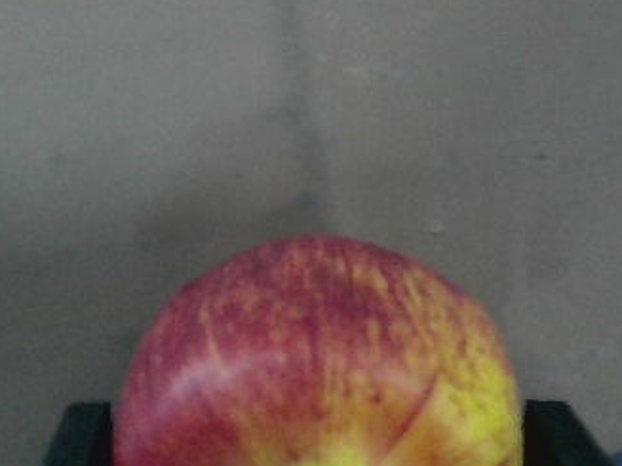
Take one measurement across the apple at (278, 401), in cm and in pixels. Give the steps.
Actual span ≈ 6.1 cm
Edge pixels: (120, 401), (516, 401)
Span in pixels = 516 − 120 = 396 px
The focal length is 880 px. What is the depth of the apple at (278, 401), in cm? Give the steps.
Distance from the camera = focal length × actual span / span in pixels = 880 × 6.1 / 396 = 13.6 cm
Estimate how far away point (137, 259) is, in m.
0.183
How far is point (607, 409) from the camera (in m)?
0.186
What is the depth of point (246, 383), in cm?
12.7
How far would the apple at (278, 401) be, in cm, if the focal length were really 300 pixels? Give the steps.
Distance from the camera = focal length × actual span / span in pixels = 300 × 6.1 / 396 = 4.6 cm
